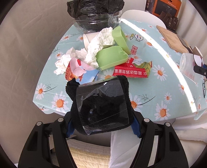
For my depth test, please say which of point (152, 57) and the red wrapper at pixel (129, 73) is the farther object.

Point (152, 57)

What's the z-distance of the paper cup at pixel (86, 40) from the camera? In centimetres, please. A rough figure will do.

22 cm

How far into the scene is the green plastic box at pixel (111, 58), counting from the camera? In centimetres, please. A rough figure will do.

21 cm

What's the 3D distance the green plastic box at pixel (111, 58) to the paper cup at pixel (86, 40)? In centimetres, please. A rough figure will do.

10 cm

